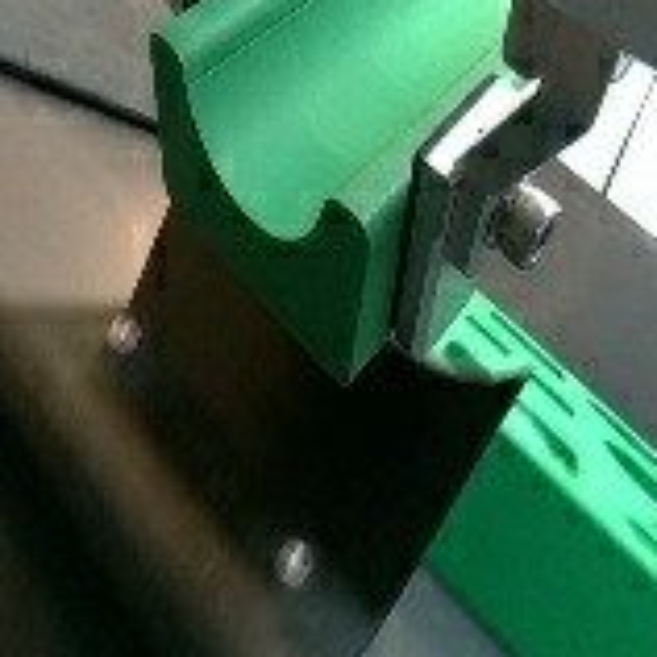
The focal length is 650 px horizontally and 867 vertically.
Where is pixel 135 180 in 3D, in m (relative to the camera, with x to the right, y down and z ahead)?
(-0.105, -0.060, 0.346)

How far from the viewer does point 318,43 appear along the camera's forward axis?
138 mm

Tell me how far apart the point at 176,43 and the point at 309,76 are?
29mm

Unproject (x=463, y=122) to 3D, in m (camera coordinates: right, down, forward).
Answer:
(0.022, -0.026, 0.109)

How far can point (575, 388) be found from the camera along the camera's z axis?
40.9cm

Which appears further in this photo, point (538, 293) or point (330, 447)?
point (538, 293)

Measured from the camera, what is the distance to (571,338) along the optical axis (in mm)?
570

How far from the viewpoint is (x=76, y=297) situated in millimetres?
221

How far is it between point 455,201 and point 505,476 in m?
0.144

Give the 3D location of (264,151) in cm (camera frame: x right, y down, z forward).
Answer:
(-1.3, -2.6, 12.8)

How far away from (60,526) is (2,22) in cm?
26.4

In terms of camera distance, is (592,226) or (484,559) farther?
(592,226)

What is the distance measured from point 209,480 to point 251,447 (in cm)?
2.3

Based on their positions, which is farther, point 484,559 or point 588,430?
point 588,430

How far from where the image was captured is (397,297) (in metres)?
0.123

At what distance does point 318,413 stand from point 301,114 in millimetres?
80

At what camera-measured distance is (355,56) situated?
13.9cm

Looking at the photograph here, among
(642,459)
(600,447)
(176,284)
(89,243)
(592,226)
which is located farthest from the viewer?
(592,226)

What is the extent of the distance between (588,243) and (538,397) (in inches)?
12.16

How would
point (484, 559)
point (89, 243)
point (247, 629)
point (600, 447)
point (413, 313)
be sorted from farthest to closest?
point (600, 447) → point (89, 243) → point (484, 559) → point (247, 629) → point (413, 313)

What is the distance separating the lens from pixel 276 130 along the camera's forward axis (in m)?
0.130

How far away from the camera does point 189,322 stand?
0.215m

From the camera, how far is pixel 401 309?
4.87 inches
